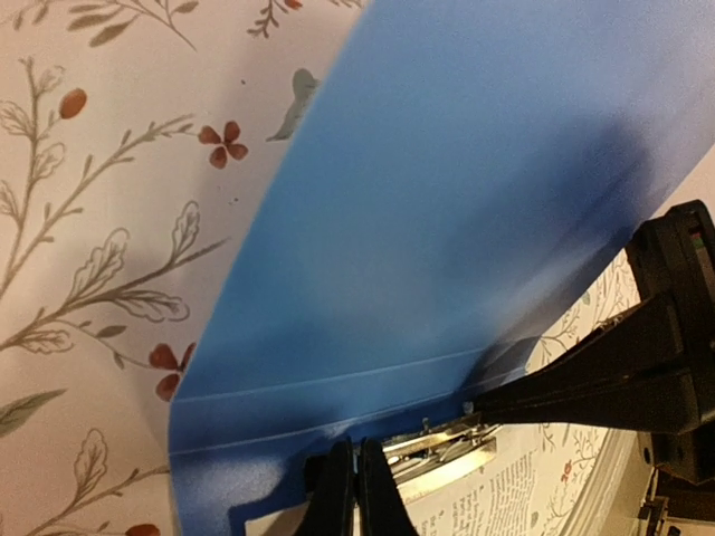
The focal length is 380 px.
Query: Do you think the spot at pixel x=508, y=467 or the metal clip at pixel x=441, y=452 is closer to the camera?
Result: The metal clip at pixel x=441, y=452.
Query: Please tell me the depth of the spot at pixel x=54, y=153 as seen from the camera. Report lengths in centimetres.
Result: 6.1 centimetres.
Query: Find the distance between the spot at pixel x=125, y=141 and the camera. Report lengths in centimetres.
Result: 7.2 centimetres.
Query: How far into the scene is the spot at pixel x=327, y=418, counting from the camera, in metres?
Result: 0.103 metres.
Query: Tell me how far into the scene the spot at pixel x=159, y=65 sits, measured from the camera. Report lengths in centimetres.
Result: 7.6 centimetres.
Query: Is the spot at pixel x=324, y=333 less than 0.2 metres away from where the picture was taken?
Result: Yes.
